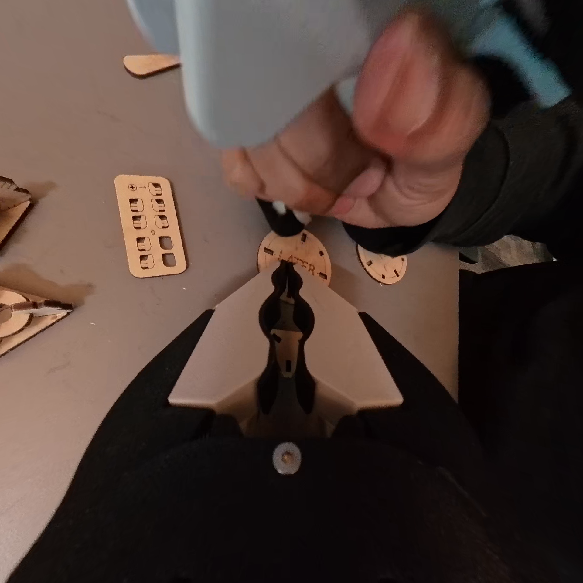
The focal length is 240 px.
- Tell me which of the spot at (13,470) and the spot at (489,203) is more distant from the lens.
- the spot at (489,203)
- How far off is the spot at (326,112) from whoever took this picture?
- 6.7 cm
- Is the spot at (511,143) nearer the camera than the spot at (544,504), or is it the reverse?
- the spot at (544,504)
